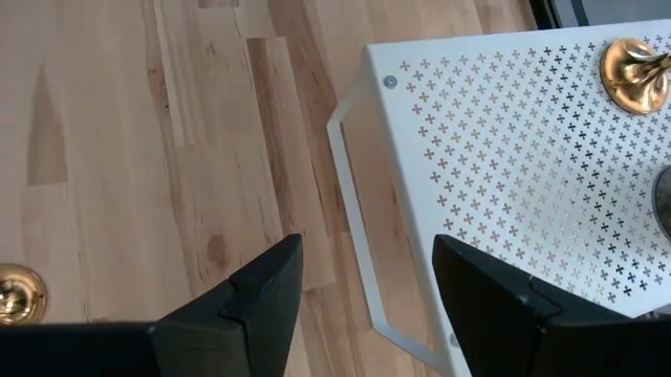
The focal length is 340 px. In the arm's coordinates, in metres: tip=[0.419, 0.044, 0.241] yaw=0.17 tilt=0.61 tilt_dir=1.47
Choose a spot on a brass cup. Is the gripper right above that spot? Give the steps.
Brass cup: pixel (634, 79)
Where the gripper would land: (308, 260)
Gap right in the image ≈ 0.246 m
Gap up in the image ≈ 0.140 m
Image right, in the arm's axes = (cos(yaw), sin(yaw)) = (cos(0.17), sin(0.17)) = (0.986, 0.169)
Image up, in the arm's axes = (-sin(yaw), cos(yaw)) = (-0.169, 0.986)
Move = gap right * image right + gap up * image up = 0.246 * (0.986, 0.169) + 0.140 * (-0.169, 0.986) = (0.219, 0.180) m
New position = tip + move = (0.419, 0.044) + (0.219, 0.180) = (0.638, 0.224) m
Length of the move = sqrt(0.219^2 + 0.180^2) = 0.283 m
Lined up (within 0.02 m)? 0.283 >= 0.02, so no
